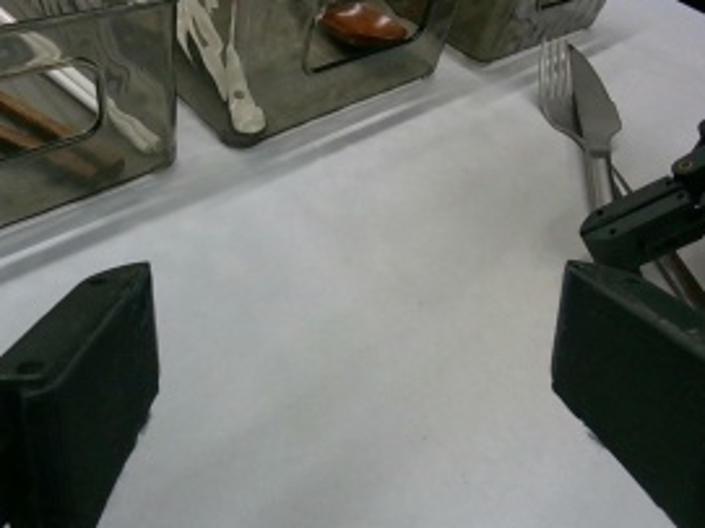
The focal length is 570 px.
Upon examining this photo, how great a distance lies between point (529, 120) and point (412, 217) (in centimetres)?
12.2

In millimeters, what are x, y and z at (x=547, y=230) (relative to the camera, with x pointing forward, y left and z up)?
(269, -90, 16)

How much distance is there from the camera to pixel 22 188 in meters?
0.19

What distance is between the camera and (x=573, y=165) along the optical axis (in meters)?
0.31

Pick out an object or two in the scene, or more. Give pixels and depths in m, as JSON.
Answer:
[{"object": "fork", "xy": [558, 81], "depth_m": 0.353}, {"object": "table knife", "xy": [594, 105], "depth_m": 0.333}]

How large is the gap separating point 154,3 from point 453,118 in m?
0.18

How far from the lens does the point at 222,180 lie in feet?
0.80

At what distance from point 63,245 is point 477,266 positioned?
6.50 inches

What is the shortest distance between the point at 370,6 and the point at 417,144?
0.315ft

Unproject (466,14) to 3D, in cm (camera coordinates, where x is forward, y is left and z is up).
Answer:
(33.8, -6.7, 14.9)

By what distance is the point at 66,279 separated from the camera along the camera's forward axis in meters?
0.19

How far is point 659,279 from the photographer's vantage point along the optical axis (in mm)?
264

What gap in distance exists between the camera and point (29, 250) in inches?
7.77

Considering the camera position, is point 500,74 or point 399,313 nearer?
point 399,313

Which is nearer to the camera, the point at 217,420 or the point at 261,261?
the point at 217,420

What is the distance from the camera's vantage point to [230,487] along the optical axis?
0.16 meters

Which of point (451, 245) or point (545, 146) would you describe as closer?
point (451, 245)

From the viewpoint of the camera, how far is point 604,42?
1.377ft
